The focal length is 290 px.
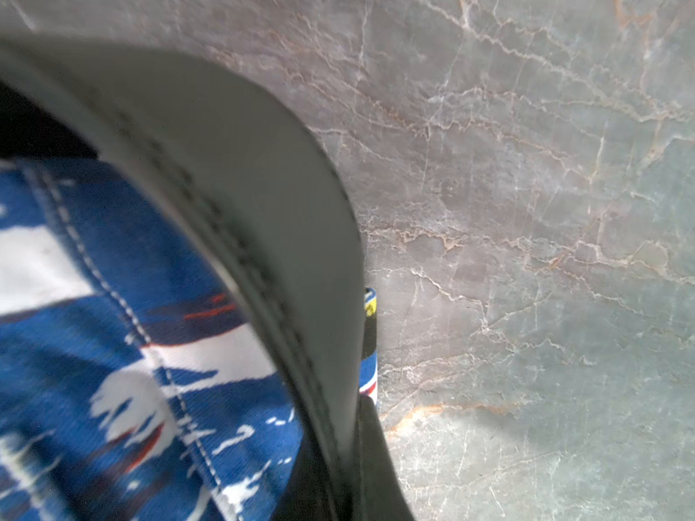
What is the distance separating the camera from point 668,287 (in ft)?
0.64

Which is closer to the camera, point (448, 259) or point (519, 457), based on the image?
point (448, 259)

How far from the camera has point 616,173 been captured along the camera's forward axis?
0.532 ft

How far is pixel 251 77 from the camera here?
10.9 cm

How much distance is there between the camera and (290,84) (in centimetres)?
11.2

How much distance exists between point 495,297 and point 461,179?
62mm

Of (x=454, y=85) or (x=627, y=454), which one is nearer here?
(x=454, y=85)

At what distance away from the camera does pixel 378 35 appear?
0.381ft

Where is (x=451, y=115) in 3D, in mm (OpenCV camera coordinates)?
(46, -61, 131)

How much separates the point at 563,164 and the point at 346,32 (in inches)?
4.83

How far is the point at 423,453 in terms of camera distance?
17.1 centimetres

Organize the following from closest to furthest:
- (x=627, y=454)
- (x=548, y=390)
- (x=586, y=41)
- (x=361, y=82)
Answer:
1. (x=361, y=82)
2. (x=586, y=41)
3. (x=548, y=390)
4. (x=627, y=454)

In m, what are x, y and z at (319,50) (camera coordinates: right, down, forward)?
(-0.011, -0.077, 0.112)

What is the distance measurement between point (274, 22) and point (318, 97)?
1.12 inches

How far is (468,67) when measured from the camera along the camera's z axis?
0.13 metres

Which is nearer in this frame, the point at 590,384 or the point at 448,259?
the point at 448,259

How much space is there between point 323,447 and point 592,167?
0.18m

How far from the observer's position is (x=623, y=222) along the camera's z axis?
171 millimetres

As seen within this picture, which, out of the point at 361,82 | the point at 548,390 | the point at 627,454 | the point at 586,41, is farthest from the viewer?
the point at 627,454

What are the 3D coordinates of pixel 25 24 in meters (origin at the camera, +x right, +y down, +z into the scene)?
(-0.108, -0.074, 0.091)

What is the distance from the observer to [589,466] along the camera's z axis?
0.21 meters

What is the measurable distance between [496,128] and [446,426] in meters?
0.15

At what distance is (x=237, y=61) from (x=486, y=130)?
0.363 ft
